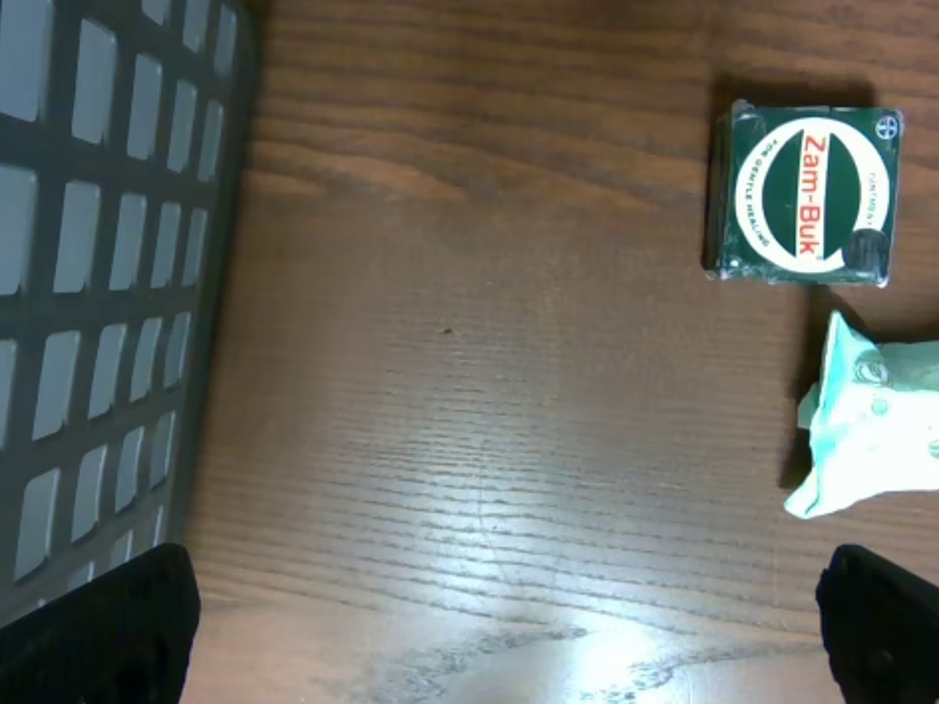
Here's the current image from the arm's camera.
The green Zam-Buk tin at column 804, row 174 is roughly 6.6 centimeters across.
